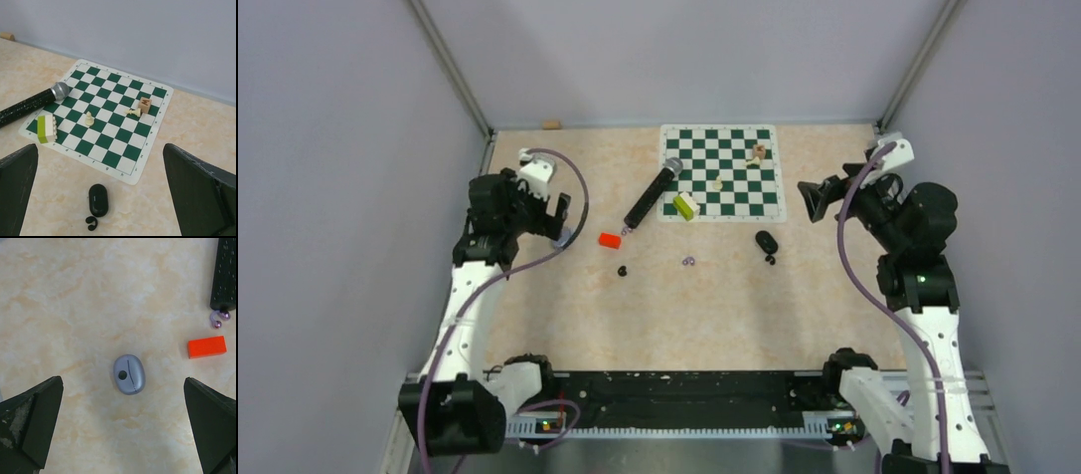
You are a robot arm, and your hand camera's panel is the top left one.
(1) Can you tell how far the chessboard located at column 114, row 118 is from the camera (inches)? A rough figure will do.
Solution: 23 in.
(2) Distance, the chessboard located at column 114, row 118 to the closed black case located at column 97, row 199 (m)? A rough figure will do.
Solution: 0.23 m.
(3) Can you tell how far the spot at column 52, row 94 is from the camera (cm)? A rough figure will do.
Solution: 58 cm.
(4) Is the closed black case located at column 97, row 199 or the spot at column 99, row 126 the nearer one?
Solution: The closed black case located at column 97, row 199.
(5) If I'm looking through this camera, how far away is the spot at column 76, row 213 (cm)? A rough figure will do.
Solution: 43 cm.
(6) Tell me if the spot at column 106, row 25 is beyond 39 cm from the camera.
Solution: Yes.
